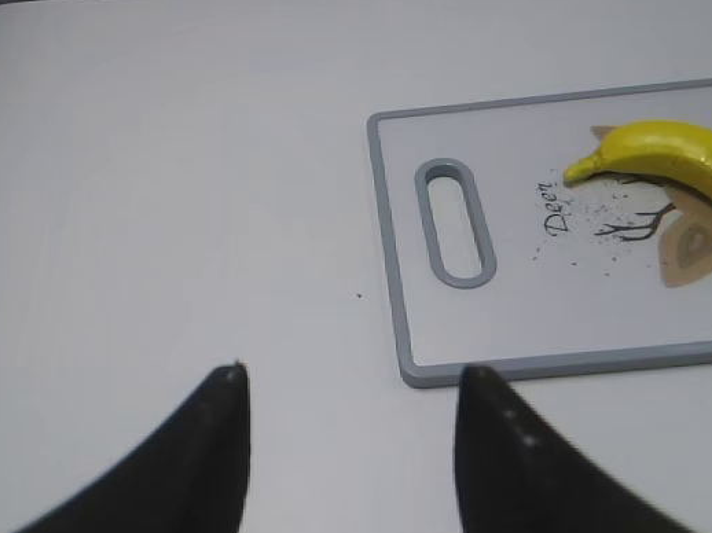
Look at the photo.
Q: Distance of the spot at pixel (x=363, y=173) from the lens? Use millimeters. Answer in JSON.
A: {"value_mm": 476}
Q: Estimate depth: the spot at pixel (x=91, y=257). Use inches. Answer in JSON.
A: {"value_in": 17.5}
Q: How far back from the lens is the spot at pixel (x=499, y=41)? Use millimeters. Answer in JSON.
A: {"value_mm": 559}
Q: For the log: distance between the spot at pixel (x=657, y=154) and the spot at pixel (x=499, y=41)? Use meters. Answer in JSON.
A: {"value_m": 0.190}
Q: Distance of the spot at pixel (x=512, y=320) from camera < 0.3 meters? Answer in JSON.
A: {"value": false}
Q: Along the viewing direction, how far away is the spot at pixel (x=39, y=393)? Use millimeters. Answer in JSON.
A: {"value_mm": 385}
